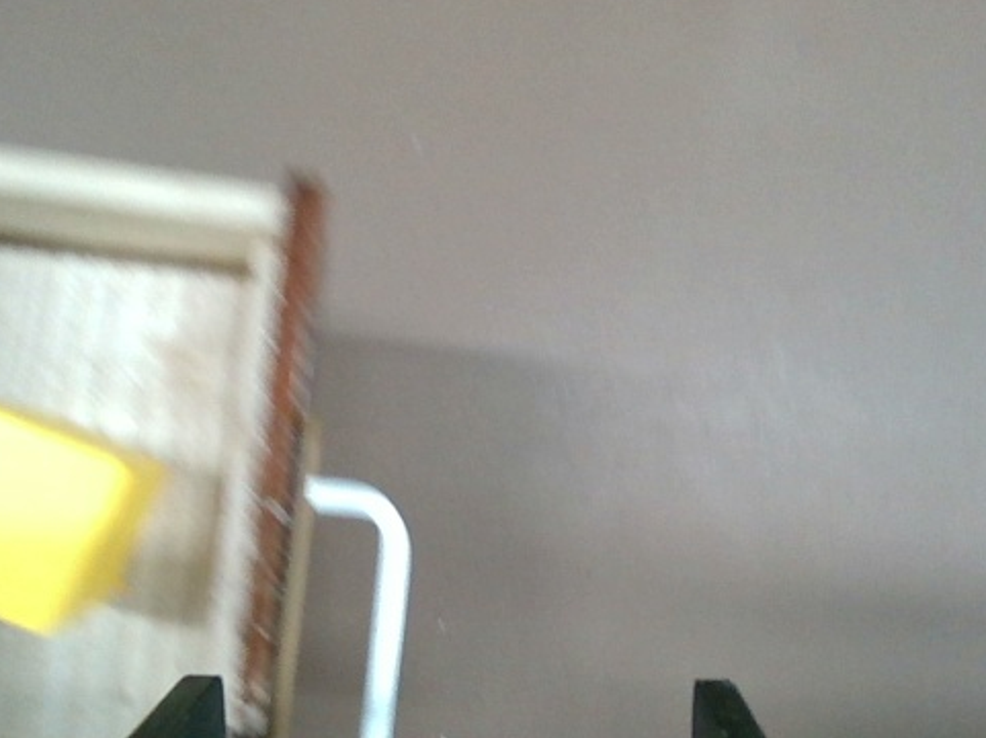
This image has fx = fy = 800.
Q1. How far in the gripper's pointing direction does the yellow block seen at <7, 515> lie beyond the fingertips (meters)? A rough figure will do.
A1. 0.06 m

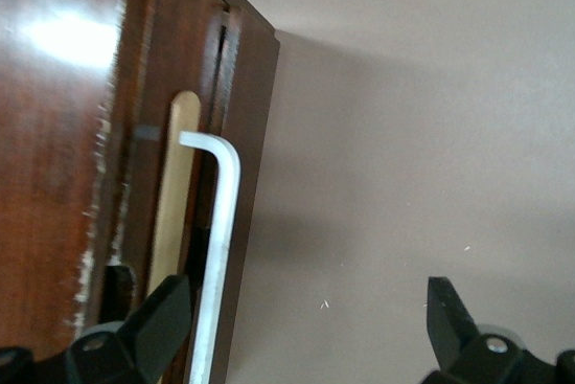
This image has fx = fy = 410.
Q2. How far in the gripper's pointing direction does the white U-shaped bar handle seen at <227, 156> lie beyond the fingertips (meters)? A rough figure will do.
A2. 0.05 m

